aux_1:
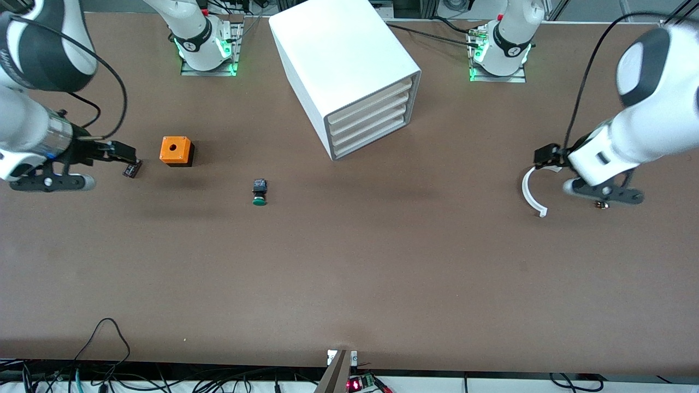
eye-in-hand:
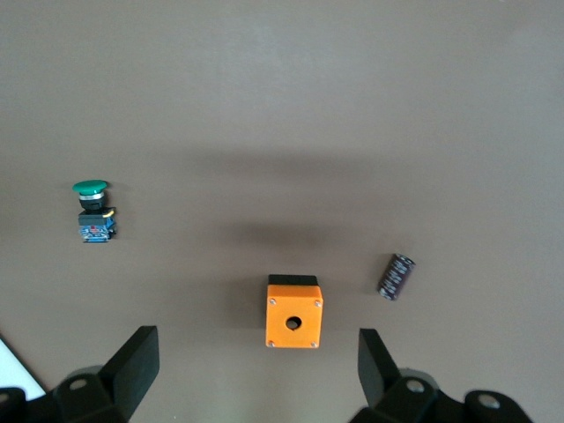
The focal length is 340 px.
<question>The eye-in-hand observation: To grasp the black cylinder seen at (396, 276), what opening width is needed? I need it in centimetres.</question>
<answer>3cm</answer>
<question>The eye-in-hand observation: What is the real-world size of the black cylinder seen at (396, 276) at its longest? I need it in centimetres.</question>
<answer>6cm</answer>
